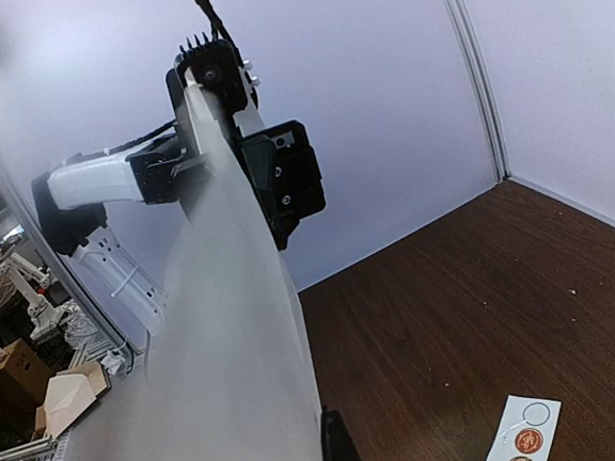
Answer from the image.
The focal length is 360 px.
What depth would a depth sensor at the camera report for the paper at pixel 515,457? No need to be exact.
29 centimetres
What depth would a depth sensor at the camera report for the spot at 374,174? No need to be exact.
75 centimetres
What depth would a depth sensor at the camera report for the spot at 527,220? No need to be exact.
61 centimetres
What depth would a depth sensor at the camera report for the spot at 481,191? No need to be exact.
81 centimetres
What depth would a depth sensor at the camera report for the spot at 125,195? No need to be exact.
37 centimetres
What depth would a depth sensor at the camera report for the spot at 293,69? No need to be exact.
64 centimetres
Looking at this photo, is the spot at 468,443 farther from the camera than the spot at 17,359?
no
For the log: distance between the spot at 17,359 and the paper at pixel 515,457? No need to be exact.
324 centimetres
